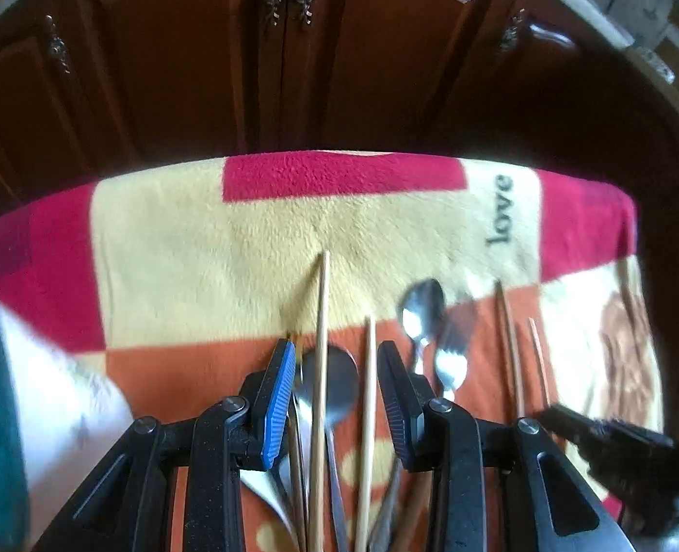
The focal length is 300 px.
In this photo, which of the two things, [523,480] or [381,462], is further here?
[381,462]

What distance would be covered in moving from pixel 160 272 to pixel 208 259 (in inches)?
1.29

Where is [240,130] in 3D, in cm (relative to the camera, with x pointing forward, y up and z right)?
(55.2, 30.7, -20.6)

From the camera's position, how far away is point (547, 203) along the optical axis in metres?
0.21

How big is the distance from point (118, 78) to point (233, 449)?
617mm

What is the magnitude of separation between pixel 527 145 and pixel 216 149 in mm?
822

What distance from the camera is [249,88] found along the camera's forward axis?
0.46m

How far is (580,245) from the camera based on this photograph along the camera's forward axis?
0.759ft

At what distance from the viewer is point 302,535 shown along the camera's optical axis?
12.0 cm

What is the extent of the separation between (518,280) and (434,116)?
0.52m

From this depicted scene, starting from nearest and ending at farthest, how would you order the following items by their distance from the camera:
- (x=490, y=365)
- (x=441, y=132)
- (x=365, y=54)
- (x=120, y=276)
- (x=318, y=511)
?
1. (x=318, y=511)
2. (x=120, y=276)
3. (x=490, y=365)
4. (x=365, y=54)
5. (x=441, y=132)

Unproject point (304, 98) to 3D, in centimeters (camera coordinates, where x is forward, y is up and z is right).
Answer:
(51.0, 34.8, -6.6)

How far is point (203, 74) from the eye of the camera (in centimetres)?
40.7

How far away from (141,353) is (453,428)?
0.594 ft

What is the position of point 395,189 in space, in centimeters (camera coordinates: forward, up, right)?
(18.2, 5.5, 3.6)

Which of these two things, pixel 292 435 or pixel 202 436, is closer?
pixel 202 436

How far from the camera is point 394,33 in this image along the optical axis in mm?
394

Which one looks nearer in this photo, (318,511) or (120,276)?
(318,511)

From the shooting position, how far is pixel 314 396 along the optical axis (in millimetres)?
153

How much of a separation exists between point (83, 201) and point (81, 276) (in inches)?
1.96

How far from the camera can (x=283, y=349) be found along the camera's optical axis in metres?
0.11

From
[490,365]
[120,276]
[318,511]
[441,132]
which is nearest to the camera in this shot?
[318,511]
